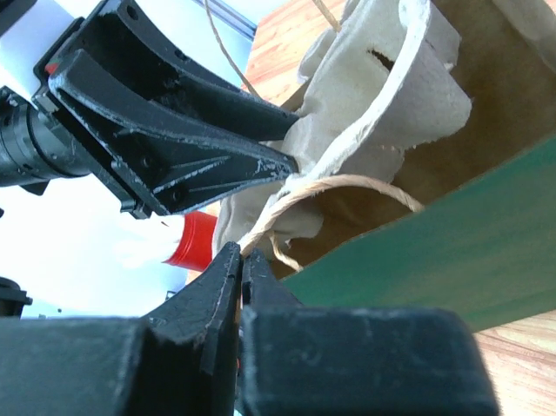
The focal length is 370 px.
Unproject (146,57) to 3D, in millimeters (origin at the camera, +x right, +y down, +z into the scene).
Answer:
(-71, -82, 198)

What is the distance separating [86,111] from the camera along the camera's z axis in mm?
163

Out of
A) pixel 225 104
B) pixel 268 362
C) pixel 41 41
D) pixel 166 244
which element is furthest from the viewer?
pixel 166 244

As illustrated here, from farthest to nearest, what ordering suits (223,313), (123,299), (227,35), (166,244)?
1. (227,35)
2. (123,299)
3. (166,244)
4. (223,313)

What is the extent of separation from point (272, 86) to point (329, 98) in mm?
643

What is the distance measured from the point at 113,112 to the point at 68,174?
0.078 m

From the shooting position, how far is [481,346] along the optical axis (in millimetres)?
371

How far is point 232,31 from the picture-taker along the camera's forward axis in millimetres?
1002

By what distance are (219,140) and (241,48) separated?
92.6cm

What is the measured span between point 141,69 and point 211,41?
0.846 metres

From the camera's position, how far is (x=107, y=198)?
2.663 ft

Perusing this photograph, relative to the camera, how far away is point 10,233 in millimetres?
699

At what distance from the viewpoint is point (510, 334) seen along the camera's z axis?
358 mm

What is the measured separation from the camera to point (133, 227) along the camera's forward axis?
659mm

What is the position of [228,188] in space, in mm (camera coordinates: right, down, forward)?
(-28, -11, 211)

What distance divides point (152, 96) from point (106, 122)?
0.051 metres

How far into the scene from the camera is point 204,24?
3.110 feet

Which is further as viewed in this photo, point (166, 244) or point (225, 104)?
point (166, 244)

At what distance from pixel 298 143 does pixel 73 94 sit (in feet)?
0.363

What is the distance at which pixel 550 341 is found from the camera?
0.334 m

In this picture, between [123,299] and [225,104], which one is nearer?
[225,104]

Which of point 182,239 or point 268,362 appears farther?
point 182,239

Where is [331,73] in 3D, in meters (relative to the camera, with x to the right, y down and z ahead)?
(0.030, -0.076, 0.212)
